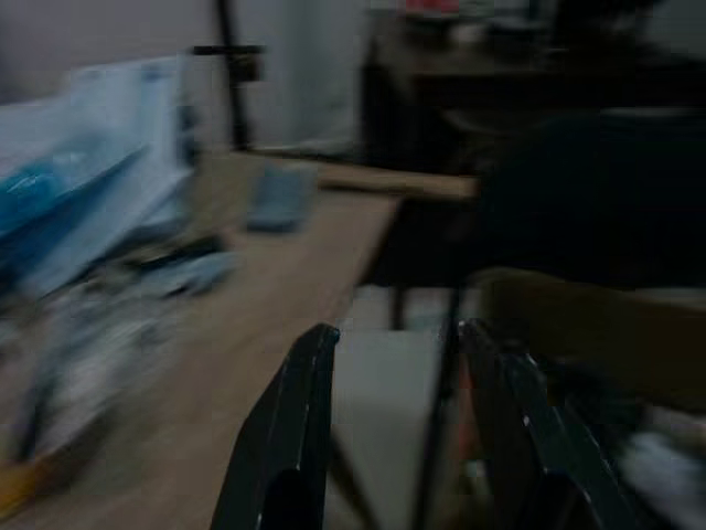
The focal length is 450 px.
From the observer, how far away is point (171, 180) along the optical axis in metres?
0.38

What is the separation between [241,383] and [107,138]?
0.26 meters

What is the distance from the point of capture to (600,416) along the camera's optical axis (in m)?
0.51

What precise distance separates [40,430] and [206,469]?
0.08 metres

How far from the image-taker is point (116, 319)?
0.28 meters

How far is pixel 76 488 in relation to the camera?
216 millimetres

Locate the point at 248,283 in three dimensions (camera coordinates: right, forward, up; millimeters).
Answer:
(-80, 326, -12)

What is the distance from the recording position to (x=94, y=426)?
0.786 feet

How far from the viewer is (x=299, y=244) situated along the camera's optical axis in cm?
36.8

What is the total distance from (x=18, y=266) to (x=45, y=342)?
9.8 centimetres

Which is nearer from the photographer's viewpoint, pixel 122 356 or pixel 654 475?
pixel 122 356

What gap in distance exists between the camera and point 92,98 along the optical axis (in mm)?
416

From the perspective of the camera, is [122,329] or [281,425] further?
[122,329]

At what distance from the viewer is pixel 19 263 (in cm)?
32.8

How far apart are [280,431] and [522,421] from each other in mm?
39

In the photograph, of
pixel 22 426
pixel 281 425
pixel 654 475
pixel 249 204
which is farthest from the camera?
pixel 654 475

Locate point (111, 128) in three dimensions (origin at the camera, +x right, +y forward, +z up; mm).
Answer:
(-217, 394, 119)

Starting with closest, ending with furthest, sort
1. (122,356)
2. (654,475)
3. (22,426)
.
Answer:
(22,426), (122,356), (654,475)

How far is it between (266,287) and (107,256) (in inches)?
5.16

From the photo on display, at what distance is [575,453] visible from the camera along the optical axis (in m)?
0.07

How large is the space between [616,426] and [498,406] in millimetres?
525

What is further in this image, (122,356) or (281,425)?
(122,356)

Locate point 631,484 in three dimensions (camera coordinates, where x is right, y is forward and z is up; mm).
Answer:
(294, 505, -238)
